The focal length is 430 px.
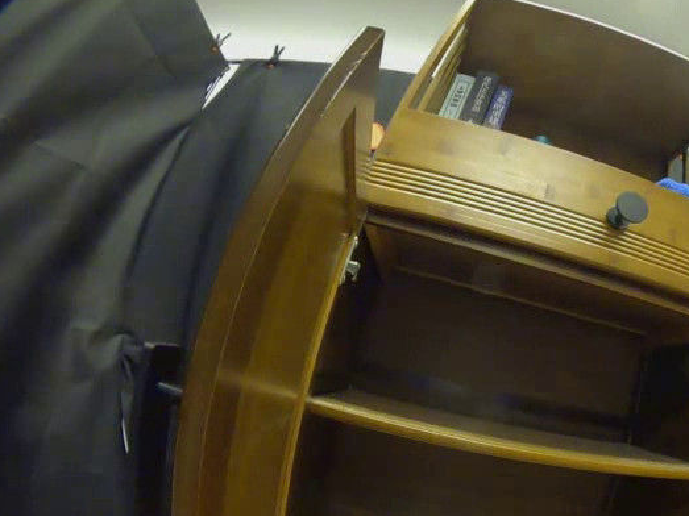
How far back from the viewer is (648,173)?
0.695 meters

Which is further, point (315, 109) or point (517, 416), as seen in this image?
point (517, 416)

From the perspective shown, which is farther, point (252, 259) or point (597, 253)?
point (597, 253)

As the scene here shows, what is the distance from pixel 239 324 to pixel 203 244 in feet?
2.679

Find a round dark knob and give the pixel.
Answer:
(627, 209)

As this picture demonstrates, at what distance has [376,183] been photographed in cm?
40.9

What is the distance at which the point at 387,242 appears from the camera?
49.9cm

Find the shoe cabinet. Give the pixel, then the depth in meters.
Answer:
[559, 278], 0.400 meters

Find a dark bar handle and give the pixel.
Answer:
(152, 457)

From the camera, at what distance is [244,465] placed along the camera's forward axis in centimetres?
19.2

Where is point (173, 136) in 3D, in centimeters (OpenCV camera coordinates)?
(-46.9, -36.4, 100.5)

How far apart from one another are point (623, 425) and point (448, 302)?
1.387 feet

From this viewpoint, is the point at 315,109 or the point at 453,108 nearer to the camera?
the point at 315,109

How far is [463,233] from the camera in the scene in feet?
1.303

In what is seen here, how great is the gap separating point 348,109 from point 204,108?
0.979 meters

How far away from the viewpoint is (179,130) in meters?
1.008

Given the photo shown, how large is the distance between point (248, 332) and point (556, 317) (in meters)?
0.601

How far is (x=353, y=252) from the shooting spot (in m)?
0.400

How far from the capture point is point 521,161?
1.318 ft

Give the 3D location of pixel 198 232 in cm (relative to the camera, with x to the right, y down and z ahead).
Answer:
(-33.8, -7.5, 92.8)
